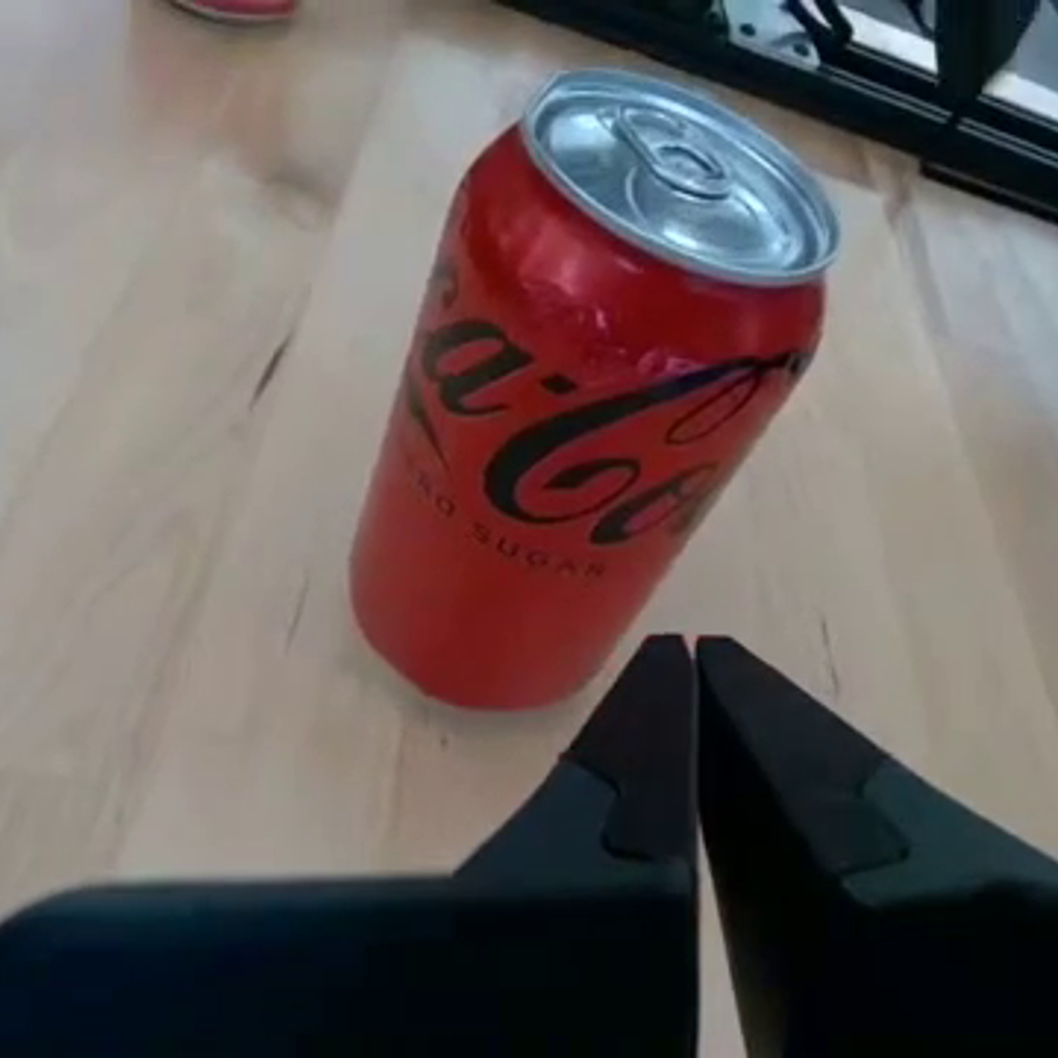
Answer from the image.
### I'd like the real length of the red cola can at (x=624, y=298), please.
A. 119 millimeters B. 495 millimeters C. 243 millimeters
A

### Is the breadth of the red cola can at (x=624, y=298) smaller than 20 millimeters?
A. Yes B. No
B

